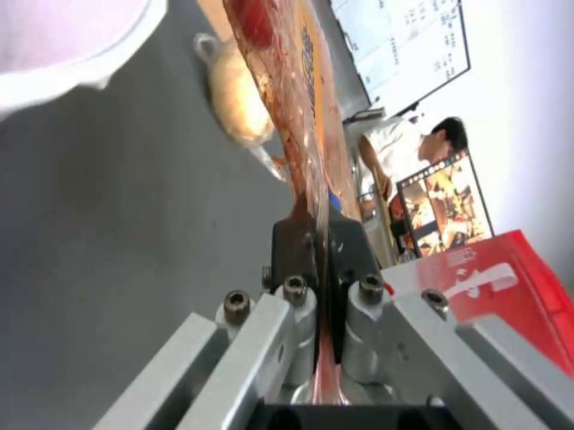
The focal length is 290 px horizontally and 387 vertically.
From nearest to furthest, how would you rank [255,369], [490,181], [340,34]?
[255,369], [340,34], [490,181]

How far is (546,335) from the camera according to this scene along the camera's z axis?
0.319 metres

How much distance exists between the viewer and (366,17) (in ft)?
8.440

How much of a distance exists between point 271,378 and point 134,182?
0.142 metres

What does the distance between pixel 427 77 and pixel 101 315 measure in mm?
3295

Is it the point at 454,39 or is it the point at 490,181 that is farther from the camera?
the point at 490,181

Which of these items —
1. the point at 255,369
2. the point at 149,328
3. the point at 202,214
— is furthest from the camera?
the point at 202,214

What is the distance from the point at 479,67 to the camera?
9.258 feet

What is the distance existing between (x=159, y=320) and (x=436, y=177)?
5.114ft

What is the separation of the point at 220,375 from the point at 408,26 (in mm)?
3050

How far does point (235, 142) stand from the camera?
0.302 metres

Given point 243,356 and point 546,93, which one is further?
point 546,93

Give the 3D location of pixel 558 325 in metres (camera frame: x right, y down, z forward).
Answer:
(0.299, 0.090, 0.316)

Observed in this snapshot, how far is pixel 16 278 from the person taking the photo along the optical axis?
0.374ft

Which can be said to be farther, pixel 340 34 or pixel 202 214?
pixel 340 34

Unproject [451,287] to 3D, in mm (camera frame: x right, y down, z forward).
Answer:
(234, 76, 408)

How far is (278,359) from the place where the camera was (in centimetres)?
8.1

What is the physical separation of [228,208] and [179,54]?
11.2 cm

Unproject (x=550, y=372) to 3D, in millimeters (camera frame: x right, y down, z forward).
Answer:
(61, 27, 66)

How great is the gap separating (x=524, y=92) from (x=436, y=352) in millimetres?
3927

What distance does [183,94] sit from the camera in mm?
246

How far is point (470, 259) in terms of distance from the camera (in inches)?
16.91

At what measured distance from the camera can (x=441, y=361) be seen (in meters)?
0.066
